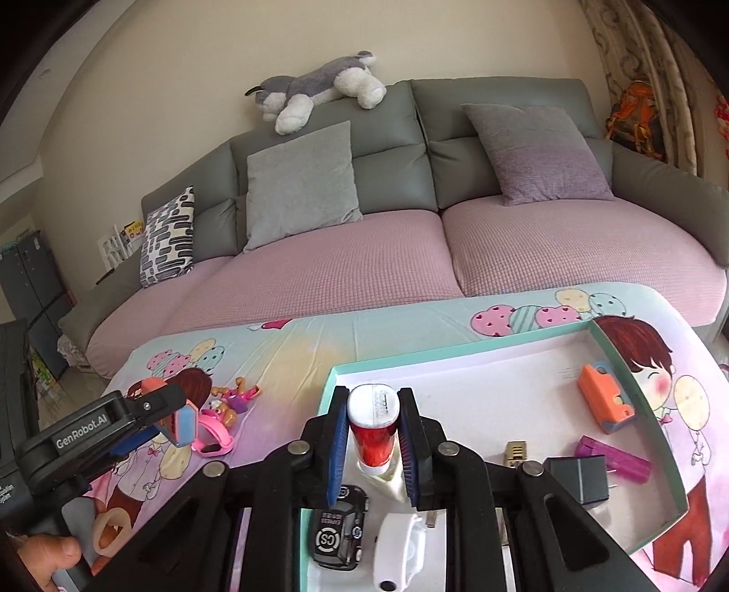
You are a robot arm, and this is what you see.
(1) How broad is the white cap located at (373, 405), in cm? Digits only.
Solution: 1.9
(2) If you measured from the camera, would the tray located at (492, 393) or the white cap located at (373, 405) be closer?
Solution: white cap
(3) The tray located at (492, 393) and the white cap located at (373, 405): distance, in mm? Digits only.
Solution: 182
